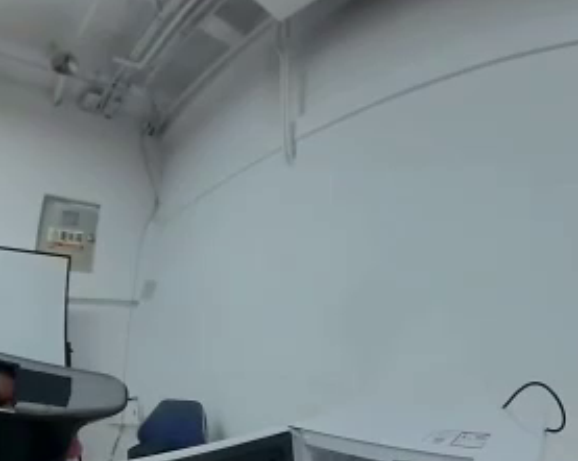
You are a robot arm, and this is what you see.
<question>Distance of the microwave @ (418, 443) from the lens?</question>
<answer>around 339 millimeters</answer>
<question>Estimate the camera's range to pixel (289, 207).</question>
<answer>around 1483 millimeters</answer>
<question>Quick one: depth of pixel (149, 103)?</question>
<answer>around 2714 millimeters</answer>
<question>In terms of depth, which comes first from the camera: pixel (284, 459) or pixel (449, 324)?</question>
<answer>pixel (284, 459)</answer>
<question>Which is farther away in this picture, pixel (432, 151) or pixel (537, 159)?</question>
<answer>pixel (432, 151)</answer>
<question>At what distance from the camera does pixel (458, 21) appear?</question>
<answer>around 1092 millimeters</answer>
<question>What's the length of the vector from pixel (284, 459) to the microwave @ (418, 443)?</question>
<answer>around 239 millimeters</answer>
